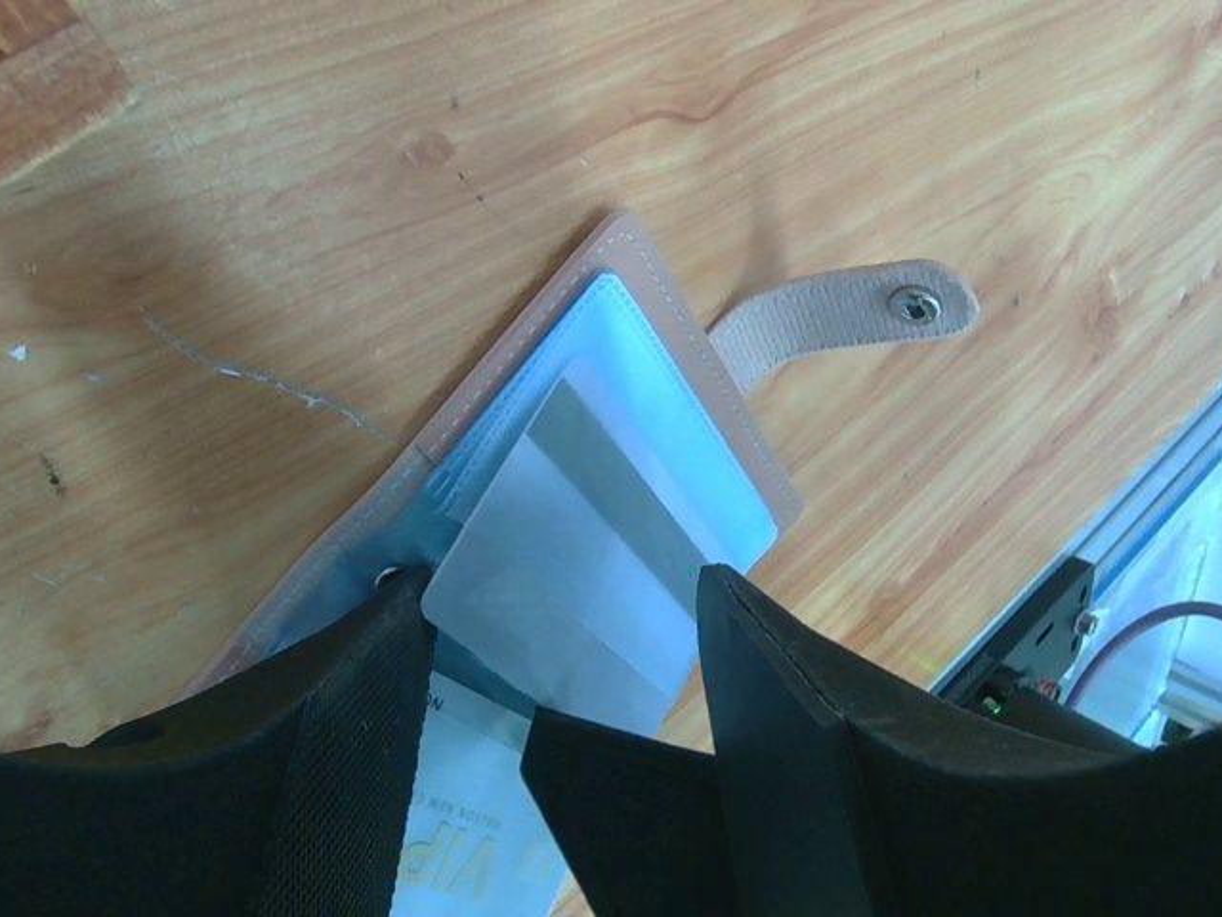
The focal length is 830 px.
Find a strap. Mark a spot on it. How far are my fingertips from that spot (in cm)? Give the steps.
Where the fingertips would meet: at (560, 569), depth ≈ 14.9 cm
Strap: at (884, 304), depth ≈ 17.4 cm
Forward = object depth - fingertip depth = 17.4 - 14.9 = 2.5 cm
Right of the fingertips ≈ 6.8 cm
Down from the fingertips ≈ -5.3 cm
Straight-line distance = sqrt(forward^2 + right^2 + down^2) = sqrt(2.5^2 + 6.8^2 + (-5.3)^2) = 9.0 cm
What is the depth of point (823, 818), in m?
0.073
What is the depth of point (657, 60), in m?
0.148
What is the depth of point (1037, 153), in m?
0.240
